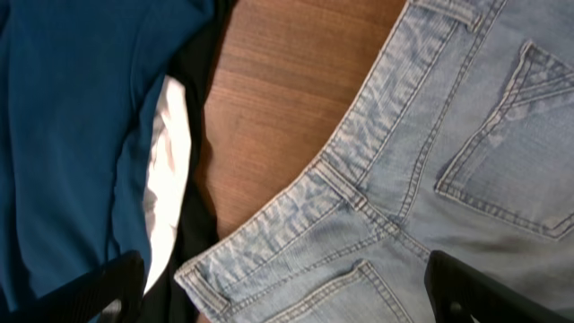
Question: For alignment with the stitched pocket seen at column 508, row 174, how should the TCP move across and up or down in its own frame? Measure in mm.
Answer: 188 mm to the right, 45 mm down.

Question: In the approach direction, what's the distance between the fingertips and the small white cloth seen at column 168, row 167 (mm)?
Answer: Approximately 141 mm.

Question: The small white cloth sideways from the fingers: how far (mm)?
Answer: 97 mm to the left.

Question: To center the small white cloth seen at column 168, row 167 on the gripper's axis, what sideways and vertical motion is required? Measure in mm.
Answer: 97 mm to the left, 36 mm down.

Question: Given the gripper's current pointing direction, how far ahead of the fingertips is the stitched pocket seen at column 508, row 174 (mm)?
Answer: Approximately 145 mm.

